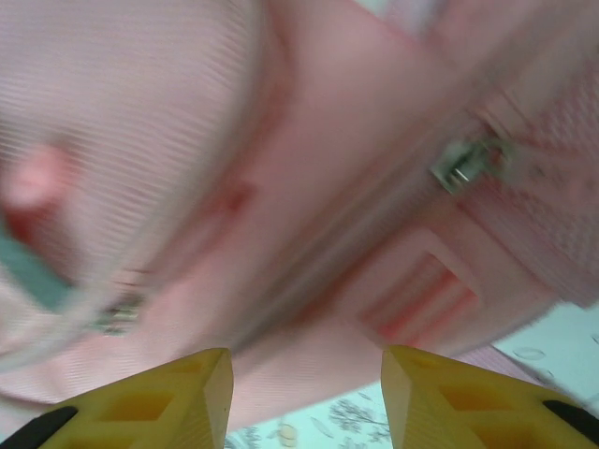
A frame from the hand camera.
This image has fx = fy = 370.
The distance from the camera to point x=547, y=398 comes out to 6.3 centimeters.
In this image, the depth of point x=583, y=330 is roughly 15.4 centimeters.
Taking depth into account, point x=391, y=356 and point x=553, y=343 are 11.8 centimeters apart.
Point x=553, y=343 has a depth from the camera of 15.8 centimeters.
Point x=417, y=359 has a depth from the camera of 8.1 centimeters.
Relative to the camera, point x=419, y=357 sits at a depth of 8.1 centimeters.
Point x=391, y=356 is at a depth of 8.4 centimeters.
